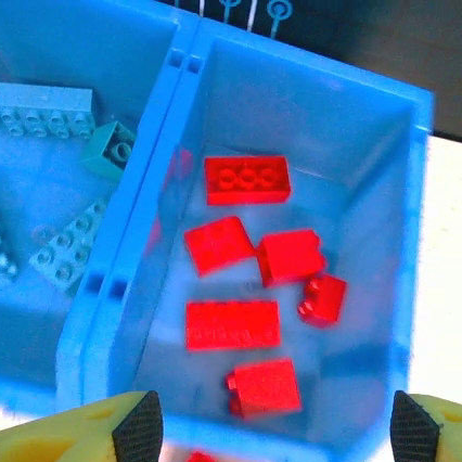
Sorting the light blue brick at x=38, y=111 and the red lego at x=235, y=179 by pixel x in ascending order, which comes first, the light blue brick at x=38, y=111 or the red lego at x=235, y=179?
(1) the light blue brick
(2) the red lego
1
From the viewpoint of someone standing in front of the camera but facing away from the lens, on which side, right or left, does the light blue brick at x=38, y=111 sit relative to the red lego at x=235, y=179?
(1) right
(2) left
2
